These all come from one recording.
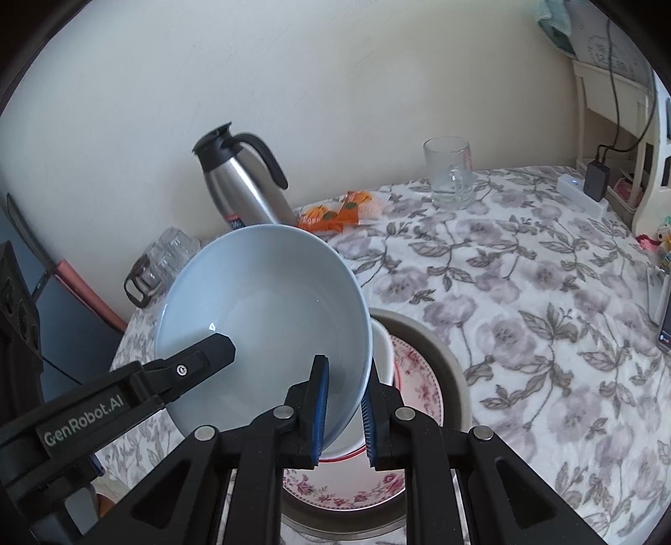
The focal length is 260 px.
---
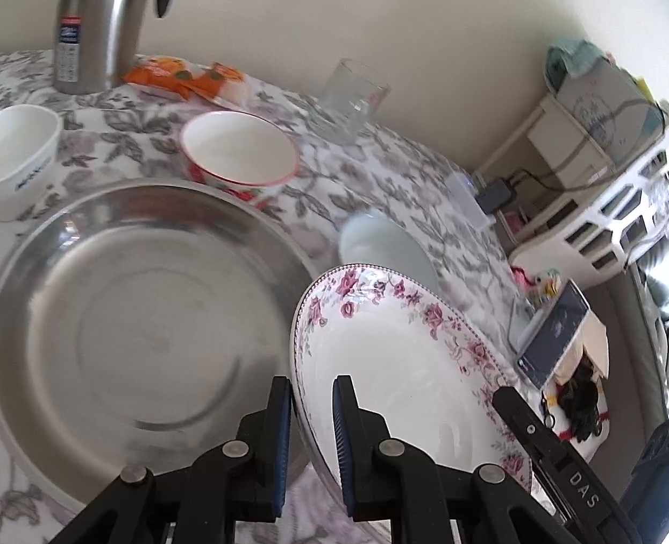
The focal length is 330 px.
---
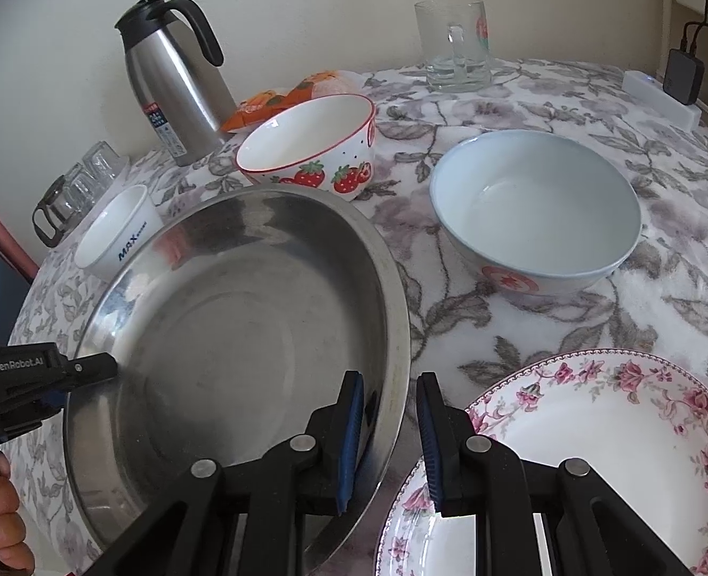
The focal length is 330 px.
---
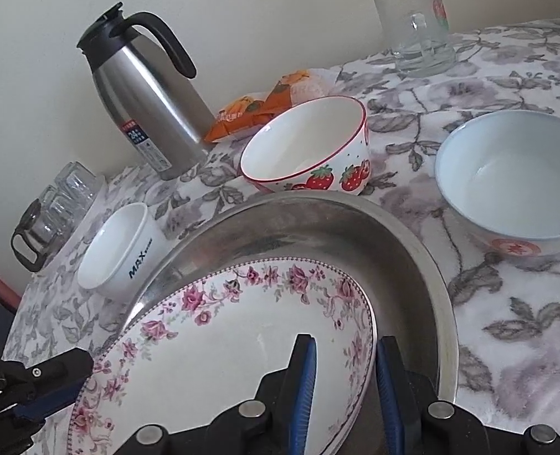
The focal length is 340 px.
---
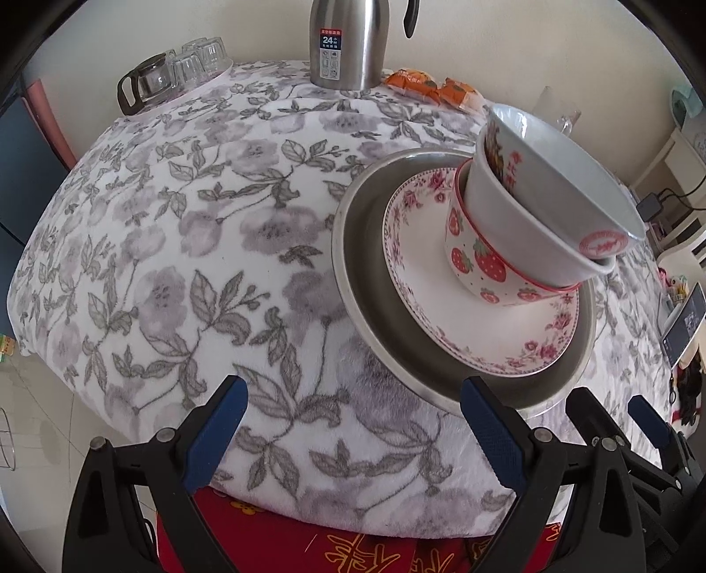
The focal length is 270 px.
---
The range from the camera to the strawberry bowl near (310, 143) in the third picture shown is 28 centimeters.
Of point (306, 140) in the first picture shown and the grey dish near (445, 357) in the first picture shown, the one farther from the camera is point (306, 140) in the first picture shown.
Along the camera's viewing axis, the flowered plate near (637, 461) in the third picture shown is 9 centimeters out.
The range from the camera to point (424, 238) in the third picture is 21 centimeters.
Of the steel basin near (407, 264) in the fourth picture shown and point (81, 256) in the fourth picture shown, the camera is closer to the steel basin near (407, 264) in the fourth picture shown.
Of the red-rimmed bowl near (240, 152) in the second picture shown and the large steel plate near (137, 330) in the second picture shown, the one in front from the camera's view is the large steel plate.
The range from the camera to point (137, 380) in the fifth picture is 18 centimeters.
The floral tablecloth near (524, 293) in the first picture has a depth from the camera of 27 centimeters.
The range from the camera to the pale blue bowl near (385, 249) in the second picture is 33 centimeters.
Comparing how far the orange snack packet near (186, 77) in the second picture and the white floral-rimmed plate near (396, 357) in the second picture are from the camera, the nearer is the white floral-rimmed plate.
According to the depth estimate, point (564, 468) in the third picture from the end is 6 centimeters from the camera.
